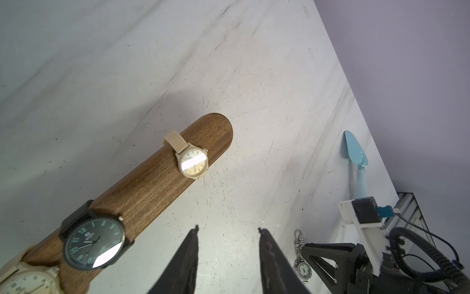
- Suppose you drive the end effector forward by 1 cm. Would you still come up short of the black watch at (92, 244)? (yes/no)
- Yes
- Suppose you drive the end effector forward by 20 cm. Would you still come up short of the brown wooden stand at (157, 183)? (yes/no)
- No
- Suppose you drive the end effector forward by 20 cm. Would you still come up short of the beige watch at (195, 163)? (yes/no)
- No
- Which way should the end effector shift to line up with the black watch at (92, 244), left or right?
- Left
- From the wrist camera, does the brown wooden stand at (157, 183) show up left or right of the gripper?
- Left
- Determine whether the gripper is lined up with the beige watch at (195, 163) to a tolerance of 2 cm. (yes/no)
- No
